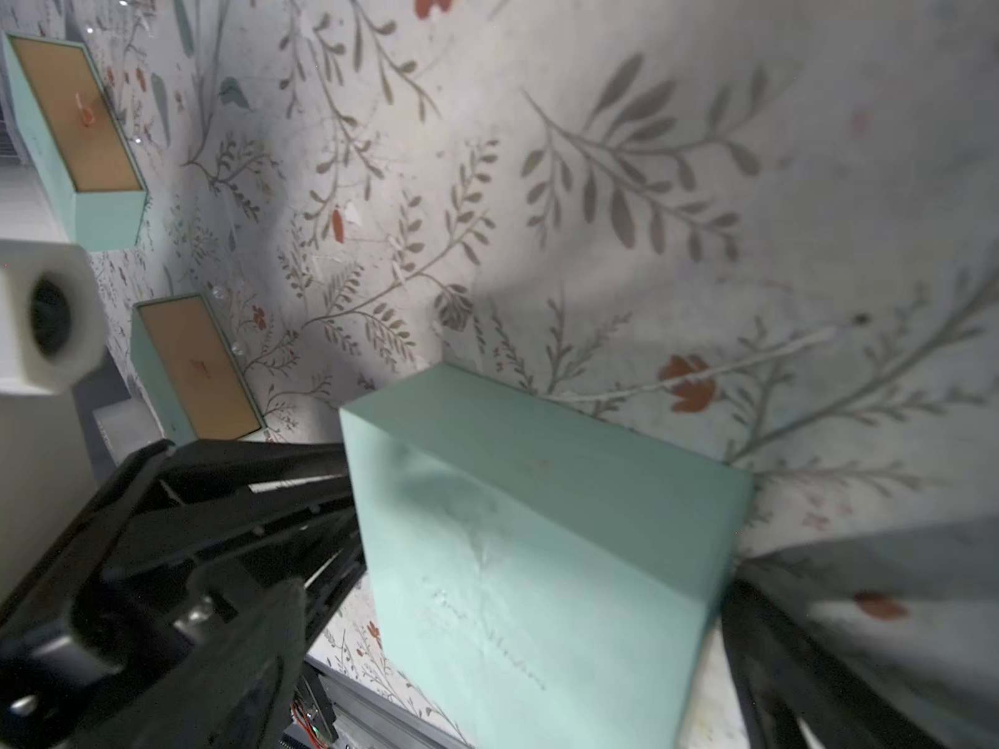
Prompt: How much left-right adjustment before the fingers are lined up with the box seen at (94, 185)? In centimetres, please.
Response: Looks like 26.2 cm to the left.

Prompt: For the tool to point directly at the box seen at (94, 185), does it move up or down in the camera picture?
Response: Up, in the camera frame.

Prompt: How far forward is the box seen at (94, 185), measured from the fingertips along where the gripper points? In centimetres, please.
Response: About 21.3 cm.

